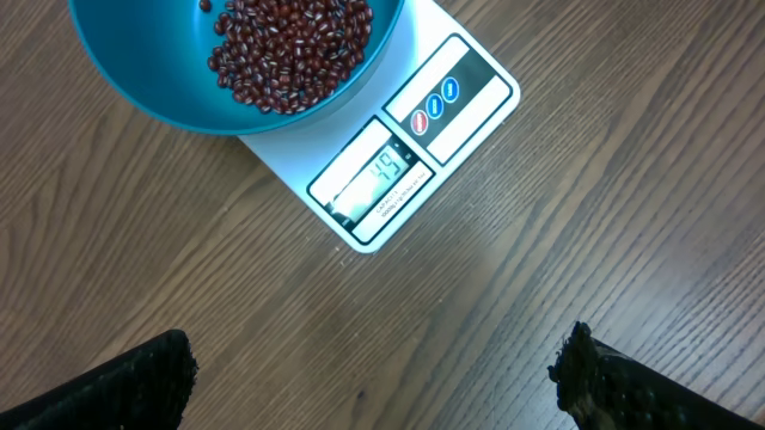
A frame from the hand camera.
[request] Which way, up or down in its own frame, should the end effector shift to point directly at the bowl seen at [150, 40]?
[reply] Move the gripper up.
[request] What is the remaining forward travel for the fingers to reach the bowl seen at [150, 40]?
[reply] Roughly 17.4 cm.
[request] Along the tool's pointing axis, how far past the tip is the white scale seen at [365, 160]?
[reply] Approximately 17.3 cm.
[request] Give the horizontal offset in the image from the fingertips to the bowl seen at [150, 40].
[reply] Should be 13.5 cm left.
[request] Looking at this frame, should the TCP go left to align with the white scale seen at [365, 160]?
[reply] yes
